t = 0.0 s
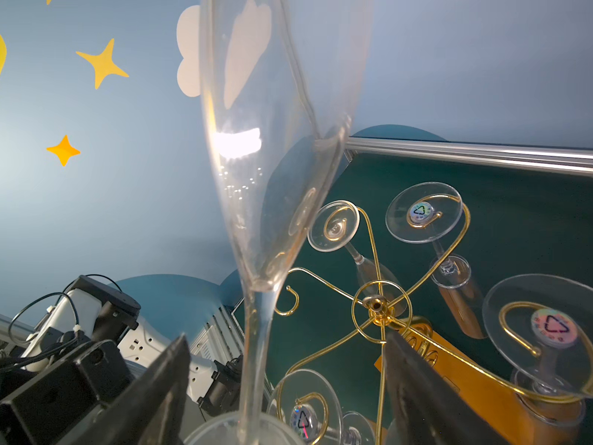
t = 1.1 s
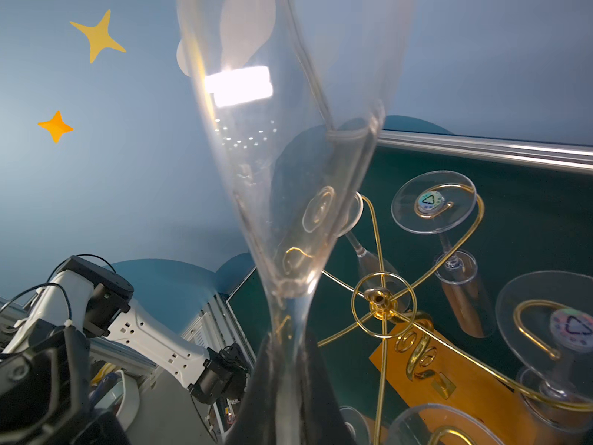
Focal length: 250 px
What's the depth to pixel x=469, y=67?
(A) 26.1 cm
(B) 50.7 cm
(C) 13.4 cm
B
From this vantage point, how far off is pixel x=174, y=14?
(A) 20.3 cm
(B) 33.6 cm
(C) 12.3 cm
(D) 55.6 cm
D
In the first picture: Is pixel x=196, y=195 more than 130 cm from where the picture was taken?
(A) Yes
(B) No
B
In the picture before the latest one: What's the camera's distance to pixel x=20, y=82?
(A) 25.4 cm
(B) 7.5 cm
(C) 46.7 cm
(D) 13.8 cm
C
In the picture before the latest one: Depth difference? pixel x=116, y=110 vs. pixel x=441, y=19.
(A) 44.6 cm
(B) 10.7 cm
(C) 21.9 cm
B
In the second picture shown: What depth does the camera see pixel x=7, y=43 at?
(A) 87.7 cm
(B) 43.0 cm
B
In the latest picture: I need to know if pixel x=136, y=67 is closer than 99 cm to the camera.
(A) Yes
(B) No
A
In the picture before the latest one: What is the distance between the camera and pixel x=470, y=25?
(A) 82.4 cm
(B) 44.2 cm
B
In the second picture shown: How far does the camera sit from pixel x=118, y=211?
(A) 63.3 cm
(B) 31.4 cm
A
